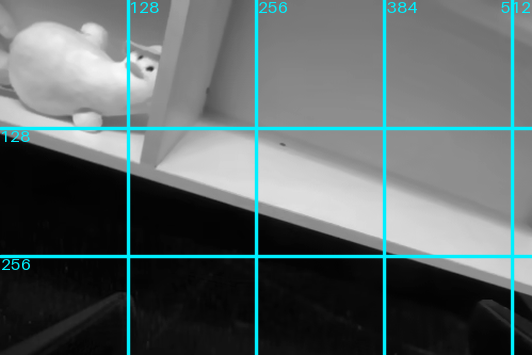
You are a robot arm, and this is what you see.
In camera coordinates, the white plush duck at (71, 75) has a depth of 0.291m.
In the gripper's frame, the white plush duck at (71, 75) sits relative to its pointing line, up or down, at 0.025m up.
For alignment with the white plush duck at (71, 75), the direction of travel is left.
